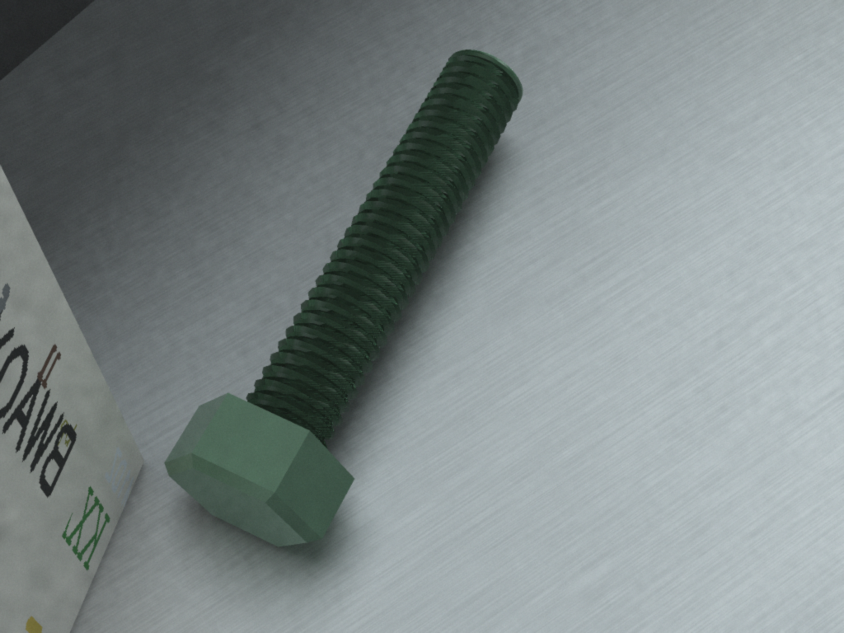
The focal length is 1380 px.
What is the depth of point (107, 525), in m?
0.283
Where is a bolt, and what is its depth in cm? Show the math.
Pixel: (345, 321)
Edges: (229, 523), (509, 66)
Apparent span = √((509 − 229)² + (523 − 66)²) = 536 px
Physical span ≈ 11.9 cm
Distance from the camera = focal length × physical span ÷ apparent span = 1380 × 11.9 ÷ 536 = 30.6 cm
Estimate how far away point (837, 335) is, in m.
0.310
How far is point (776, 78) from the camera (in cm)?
34.2
